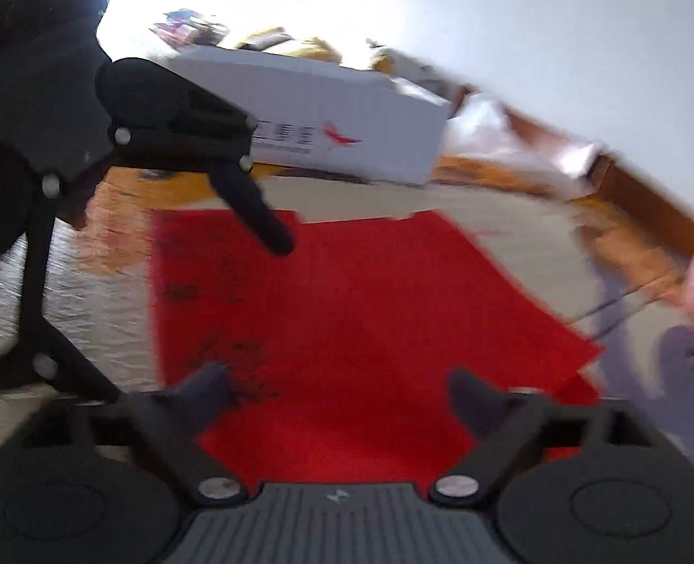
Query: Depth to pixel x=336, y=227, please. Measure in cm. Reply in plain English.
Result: From the viewpoint of this photo, pixel x=336, y=227 is 27.4 centimetres away.
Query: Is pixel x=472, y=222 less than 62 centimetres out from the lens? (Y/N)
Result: Y.
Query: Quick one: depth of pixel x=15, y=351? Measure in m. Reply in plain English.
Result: From the viewpoint of this photo, pixel x=15, y=351 is 0.086 metres away.
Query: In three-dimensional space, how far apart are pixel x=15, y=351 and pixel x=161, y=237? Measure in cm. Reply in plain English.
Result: The distance separating pixel x=15, y=351 and pixel x=161, y=237 is roughly 15.3 centimetres.
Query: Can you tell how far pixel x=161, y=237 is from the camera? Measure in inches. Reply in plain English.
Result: Looking through the camera, pixel x=161, y=237 is about 9.1 inches away.
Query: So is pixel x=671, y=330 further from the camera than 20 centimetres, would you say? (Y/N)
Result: Y.
